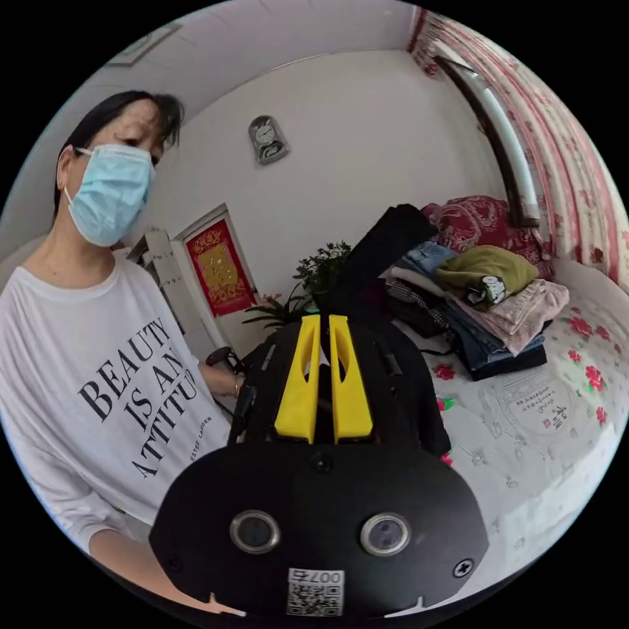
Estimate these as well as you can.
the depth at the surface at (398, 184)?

45.8 inches

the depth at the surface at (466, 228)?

30.9 inches

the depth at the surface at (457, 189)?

40.8 inches

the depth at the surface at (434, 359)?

23.5 inches

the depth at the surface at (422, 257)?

26.4 inches

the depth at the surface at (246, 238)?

62.0 inches

